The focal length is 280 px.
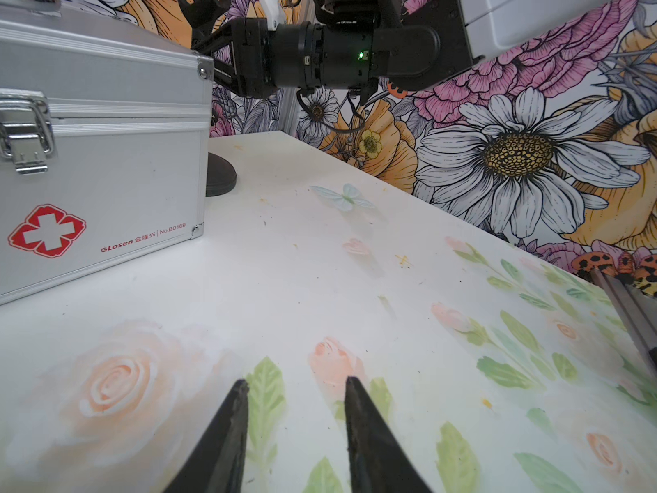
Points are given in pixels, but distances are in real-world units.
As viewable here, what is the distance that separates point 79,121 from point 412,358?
0.981ft

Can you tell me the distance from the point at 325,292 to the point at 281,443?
0.140 metres

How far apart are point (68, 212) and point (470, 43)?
32.0 centimetres

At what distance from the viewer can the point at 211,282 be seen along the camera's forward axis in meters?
0.249

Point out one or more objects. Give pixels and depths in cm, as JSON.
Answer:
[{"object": "green light", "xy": [360, 54], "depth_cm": 26.2}]

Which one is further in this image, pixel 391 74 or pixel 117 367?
pixel 391 74

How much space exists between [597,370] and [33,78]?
0.528m

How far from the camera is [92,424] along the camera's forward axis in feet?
0.469

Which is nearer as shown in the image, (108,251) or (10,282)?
(10,282)

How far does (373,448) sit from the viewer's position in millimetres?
68

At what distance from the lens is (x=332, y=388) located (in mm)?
209

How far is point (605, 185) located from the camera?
0.523 meters

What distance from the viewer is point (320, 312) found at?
0.266 m

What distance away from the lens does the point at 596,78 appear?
482 mm

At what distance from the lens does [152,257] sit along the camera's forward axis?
24.7 centimetres

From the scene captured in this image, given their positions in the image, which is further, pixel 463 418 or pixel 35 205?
pixel 463 418

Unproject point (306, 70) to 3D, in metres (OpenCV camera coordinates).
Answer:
(-0.023, -0.168, 0.276)

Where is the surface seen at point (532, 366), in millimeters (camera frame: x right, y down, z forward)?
(201, 112, 302)
